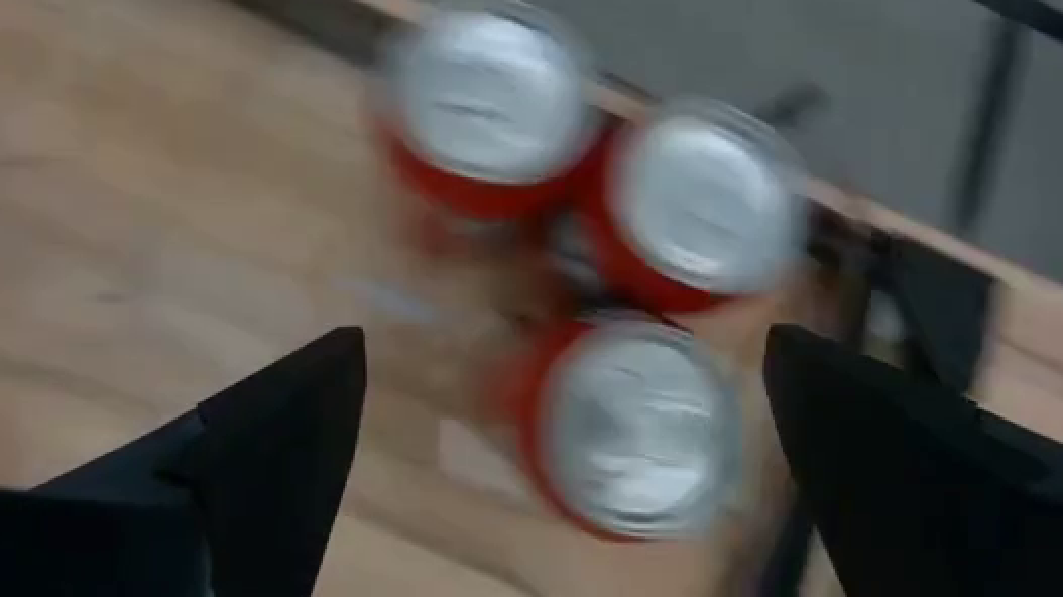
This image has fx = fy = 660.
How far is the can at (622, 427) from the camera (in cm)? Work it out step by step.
Physical span ≈ 5.9 cm
Endpoints: (622, 311), (622, 539)
Span in the image = 539 − 311 = 228 px
Depth = focal length × physical span / span in the image = 660 × 5.9 / 228 = 17.1 cm
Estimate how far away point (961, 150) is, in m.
1.391
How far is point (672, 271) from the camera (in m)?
0.180
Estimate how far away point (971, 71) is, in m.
1.427
